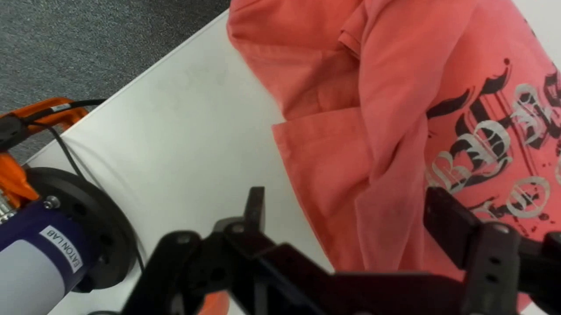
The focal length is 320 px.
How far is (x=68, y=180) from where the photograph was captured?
319 millimetres

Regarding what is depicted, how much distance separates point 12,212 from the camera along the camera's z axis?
31.0 cm

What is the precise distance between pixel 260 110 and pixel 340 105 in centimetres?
6.8

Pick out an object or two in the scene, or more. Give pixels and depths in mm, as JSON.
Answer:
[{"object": "white table", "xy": [188, 144], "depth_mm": 292}]

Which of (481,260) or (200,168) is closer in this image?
(481,260)

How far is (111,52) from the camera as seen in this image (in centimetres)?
106.0

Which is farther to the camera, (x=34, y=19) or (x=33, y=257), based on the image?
(x=34, y=19)

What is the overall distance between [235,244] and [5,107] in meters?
1.54

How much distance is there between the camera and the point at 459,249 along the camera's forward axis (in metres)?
0.13

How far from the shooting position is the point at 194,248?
0.11 m

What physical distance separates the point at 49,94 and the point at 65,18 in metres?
0.29

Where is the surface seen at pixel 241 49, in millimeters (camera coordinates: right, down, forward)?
(-27, -74, 217)

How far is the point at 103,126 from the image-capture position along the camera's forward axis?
298 mm

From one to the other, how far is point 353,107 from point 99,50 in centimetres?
111.0

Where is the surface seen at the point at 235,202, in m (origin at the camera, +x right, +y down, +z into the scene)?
(-0.045, 0.043, 0.312)

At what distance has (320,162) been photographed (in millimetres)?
256

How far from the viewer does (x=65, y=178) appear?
319 mm

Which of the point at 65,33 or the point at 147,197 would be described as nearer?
the point at 147,197
